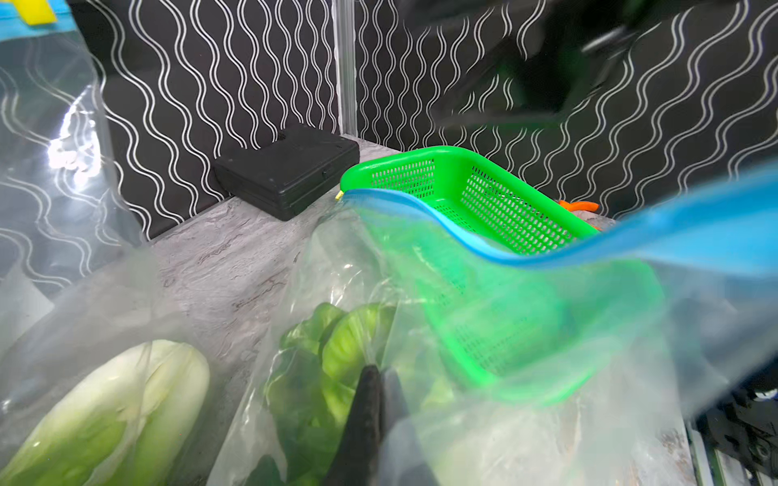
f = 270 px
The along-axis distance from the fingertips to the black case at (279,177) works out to 390 mm.
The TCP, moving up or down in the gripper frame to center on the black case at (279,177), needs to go 48 mm down.
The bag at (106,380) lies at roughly 201 mm from the camera.
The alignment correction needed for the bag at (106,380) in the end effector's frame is 205 mm left and 97 mm down.
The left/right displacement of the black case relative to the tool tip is 177 mm left.
